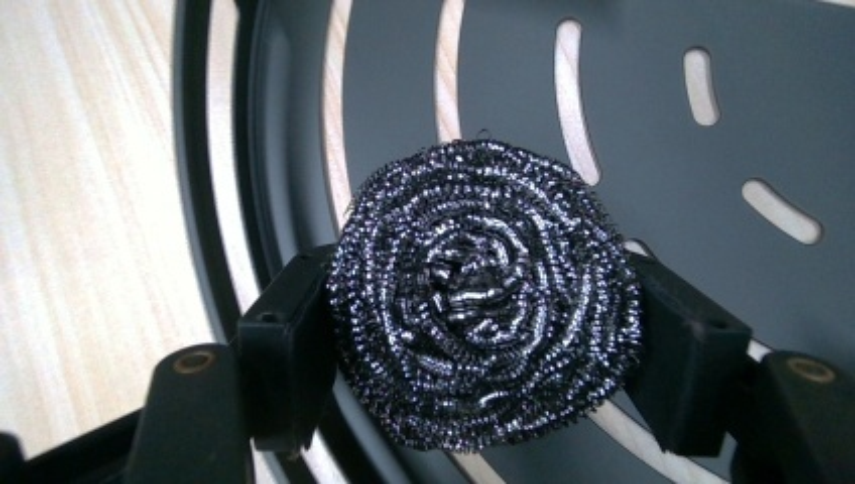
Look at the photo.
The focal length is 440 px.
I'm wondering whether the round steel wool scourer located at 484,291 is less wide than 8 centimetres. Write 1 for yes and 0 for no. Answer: 1
